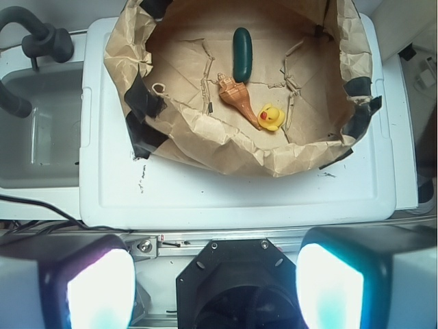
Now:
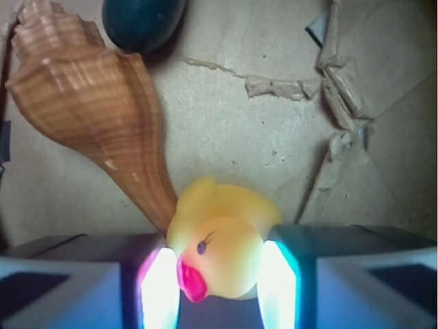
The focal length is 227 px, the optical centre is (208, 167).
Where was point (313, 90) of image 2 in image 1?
[284, 84]
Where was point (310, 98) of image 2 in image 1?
[284, 86]
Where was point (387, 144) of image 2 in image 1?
[305, 93]
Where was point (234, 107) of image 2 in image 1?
[266, 91]
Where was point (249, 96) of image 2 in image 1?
[269, 88]
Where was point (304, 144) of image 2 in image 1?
[285, 97]
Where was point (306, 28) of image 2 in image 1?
[280, 70]
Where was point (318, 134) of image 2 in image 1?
[287, 94]
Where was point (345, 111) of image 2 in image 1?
[293, 87]
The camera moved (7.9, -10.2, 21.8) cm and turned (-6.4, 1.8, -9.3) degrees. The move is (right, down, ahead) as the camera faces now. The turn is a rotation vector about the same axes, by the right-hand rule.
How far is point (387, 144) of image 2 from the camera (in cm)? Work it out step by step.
Same point in image 1: (305, 93)
Lens distortion: too large to triangulate
Depth by eye ≈ 7.2 cm
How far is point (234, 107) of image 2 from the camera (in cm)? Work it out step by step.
Same point in image 1: (266, 91)
Lens distortion: small
With the camera's turn undone = (266, 91) rotated by (6.4, -1.8, 9.3) degrees = (275, 73)
Shift in x = 275 - 234 = 41 px
Pixels from centre = 275 - 208 = 67 px
Depth = (focal length · move right - pixels from centre · move ahead) / shift = (227 · 7.9 - 67 · 21.8) / 41 = (1793.3 - 1460.6) / 41 = 332.7 / 41 = 8.1 cm
